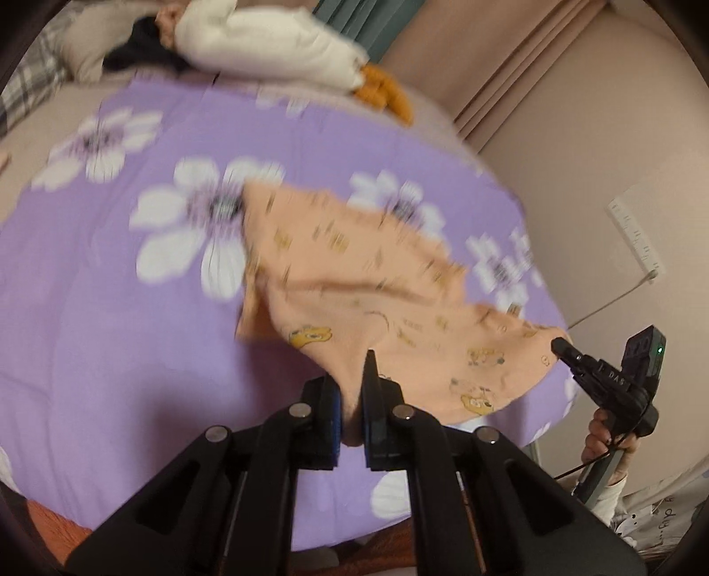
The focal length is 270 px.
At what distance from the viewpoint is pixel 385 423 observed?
0.254ft

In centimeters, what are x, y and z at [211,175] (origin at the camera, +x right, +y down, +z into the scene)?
(-20.1, -16.0, 31.8)

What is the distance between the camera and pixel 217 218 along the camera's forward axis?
0.939 feet

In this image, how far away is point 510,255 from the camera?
0.700 metres

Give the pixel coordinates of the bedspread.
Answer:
(111, 337)

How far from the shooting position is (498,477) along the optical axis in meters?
0.049

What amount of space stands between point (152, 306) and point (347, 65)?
2.391 ft

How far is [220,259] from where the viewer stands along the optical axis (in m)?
0.259

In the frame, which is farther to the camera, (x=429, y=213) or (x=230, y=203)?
(x=429, y=213)

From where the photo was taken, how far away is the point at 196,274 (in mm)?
236

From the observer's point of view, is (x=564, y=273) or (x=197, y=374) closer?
(x=197, y=374)

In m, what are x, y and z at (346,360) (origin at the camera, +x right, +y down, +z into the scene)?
(-0.004, 0.029, 0.109)

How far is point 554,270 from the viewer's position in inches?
43.08

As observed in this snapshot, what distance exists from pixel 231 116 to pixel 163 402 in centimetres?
51.0

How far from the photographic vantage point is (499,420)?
1.226 ft

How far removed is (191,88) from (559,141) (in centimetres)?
166.7

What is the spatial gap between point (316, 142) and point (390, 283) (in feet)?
1.137

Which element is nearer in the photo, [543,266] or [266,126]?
[266,126]
